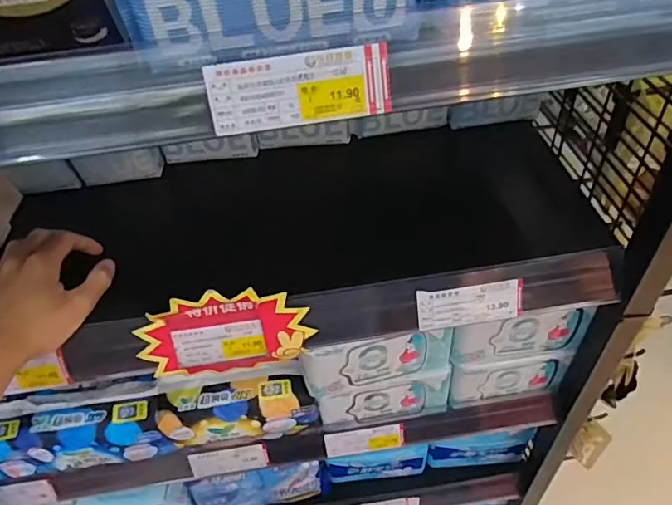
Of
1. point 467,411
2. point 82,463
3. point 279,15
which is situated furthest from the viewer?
point 467,411

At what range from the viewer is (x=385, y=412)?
1.965 feet

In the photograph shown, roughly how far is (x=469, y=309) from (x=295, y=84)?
26.5 cm

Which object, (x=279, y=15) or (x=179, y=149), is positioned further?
(x=179, y=149)

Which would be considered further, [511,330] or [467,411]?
[467,411]

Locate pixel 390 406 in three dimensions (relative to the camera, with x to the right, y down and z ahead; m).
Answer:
(0.064, 0.182, 0.593)

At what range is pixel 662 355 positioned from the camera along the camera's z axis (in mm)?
1693

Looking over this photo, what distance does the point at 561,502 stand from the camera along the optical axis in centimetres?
182.8

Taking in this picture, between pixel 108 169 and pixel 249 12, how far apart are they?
381 mm

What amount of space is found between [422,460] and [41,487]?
1.743ft

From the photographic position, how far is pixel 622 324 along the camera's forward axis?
480 millimetres

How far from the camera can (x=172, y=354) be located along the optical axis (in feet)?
1.440

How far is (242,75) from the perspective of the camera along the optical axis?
28.3cm

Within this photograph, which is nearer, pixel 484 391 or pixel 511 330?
pixel 511 330

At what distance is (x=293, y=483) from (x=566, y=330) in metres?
0.472

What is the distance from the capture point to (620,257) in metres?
0.447

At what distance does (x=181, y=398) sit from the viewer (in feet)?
1.797

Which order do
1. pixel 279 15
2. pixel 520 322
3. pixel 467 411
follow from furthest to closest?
pixel 467 411
pixel 520 322
pixel 279 15

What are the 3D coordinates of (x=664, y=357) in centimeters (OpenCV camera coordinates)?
(111.1, 35.5, 169.2)

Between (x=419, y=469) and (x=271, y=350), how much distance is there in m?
0.489

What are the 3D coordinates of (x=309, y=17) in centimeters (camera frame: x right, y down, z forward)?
(-1.5, -12.9, 27.4)

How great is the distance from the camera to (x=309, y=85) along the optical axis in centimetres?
28.8

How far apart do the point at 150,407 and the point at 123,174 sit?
26.8cm
